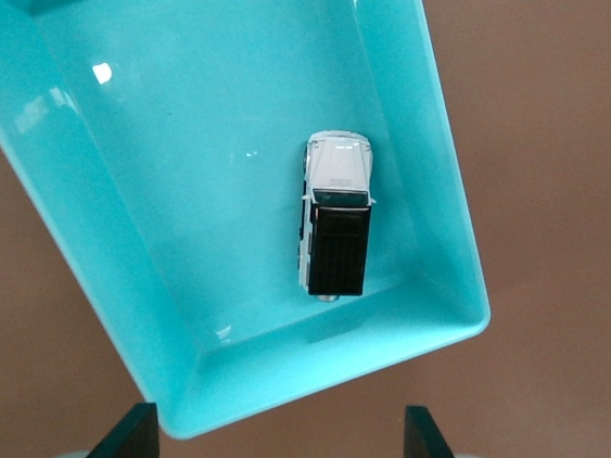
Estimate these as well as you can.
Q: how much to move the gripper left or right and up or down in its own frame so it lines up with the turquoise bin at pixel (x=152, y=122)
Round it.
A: 11 cm to the left; 15 cm up
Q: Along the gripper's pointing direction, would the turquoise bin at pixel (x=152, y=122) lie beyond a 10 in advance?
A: no
